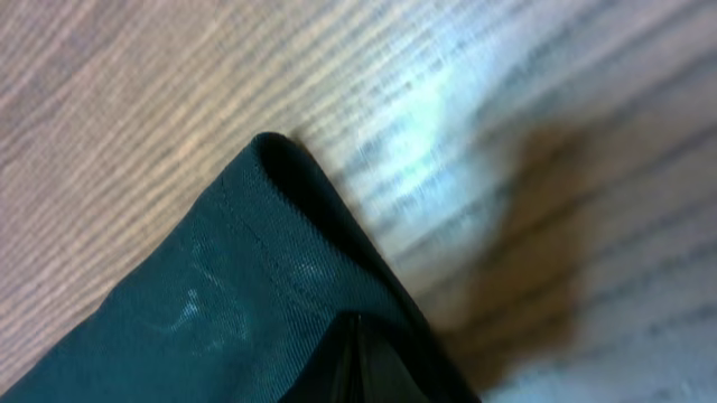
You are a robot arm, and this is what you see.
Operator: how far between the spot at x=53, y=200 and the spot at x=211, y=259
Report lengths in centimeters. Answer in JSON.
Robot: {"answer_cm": 8.6}
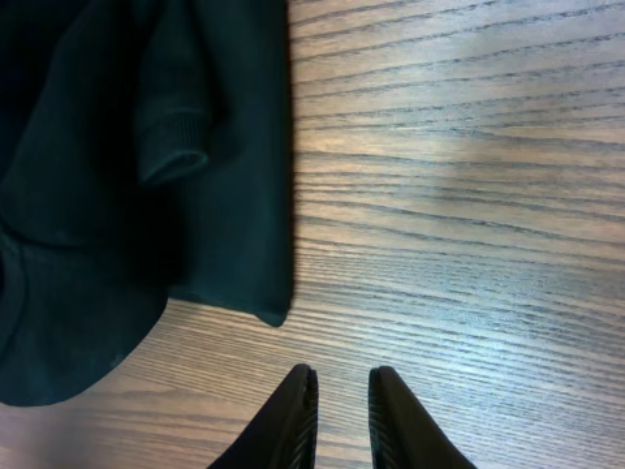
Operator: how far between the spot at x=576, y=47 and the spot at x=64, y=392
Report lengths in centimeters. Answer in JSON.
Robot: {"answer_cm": 25.4}
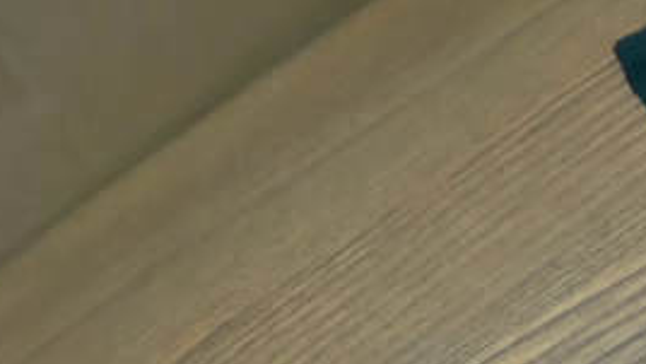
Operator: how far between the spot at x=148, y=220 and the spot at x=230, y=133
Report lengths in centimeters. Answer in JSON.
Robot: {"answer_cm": 8.9}
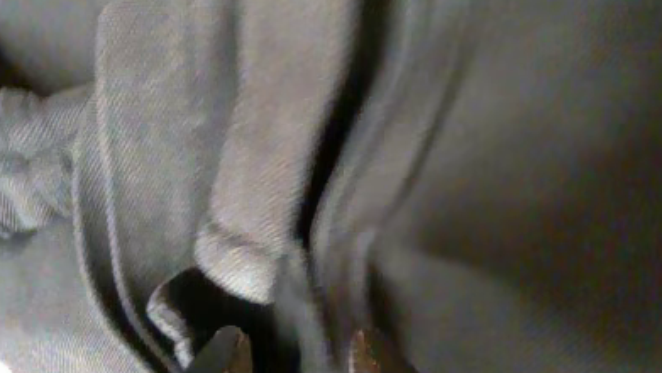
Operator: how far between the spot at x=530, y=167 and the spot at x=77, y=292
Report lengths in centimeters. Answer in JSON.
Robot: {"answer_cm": 11.8}
